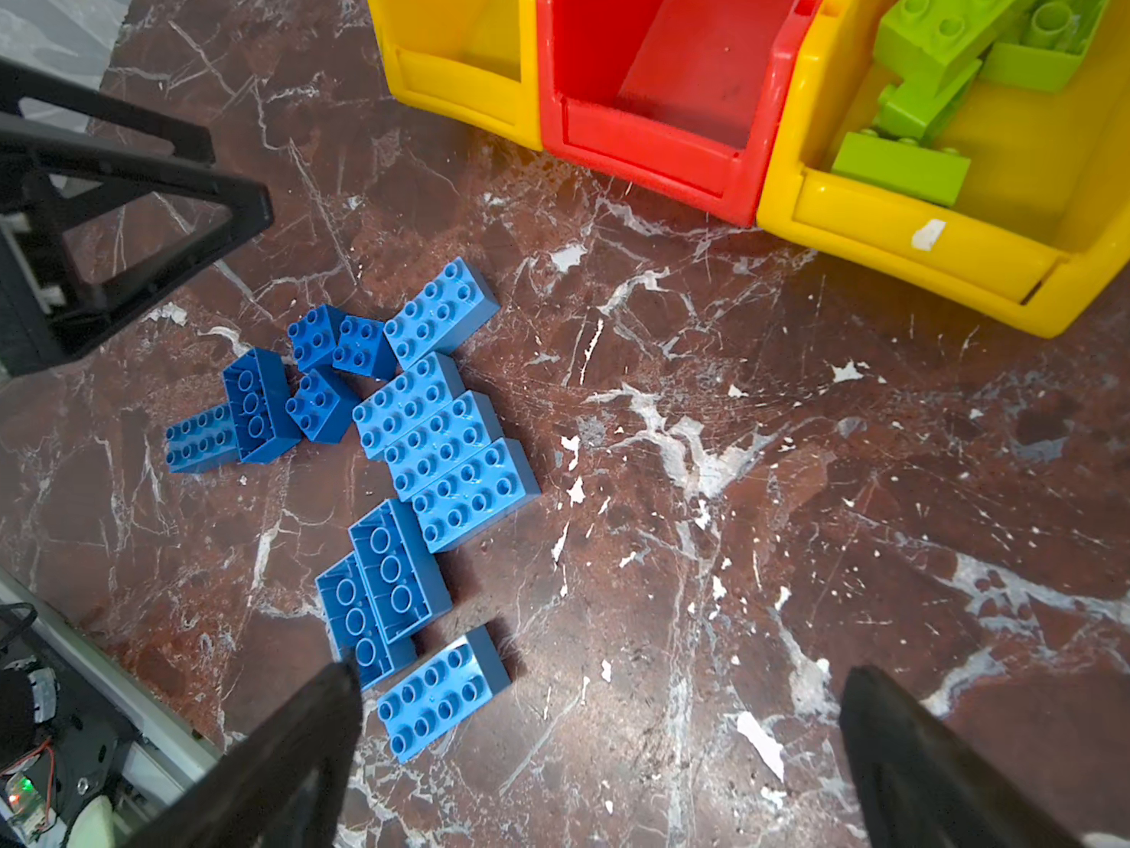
Which side of the lime green brick at pixel (1023, 65) do I nudge, right or left, so it ends up farther from the middle of the image?
=> left
To slide the lime green lego at pixel (900, 167) horizontally in the image until it touches the light blue lego at pixel (452, 686), which way does the lime green lego at pixel (900, 167) move, left or right?
=> left
To narrow the gap between the lime green brick at pixel (1023, 65) and the light blue lego at pixel (452, 686) by nudging only the light blue lego at pixel (452, 686), which side of the light blue lego at pixel (452, 686) do you touch, left or right, in the camera's view?
=> left
Want the lime green lego at pixel (900, 167) farther from the image centre? Push it from which side, left or right?
=> left
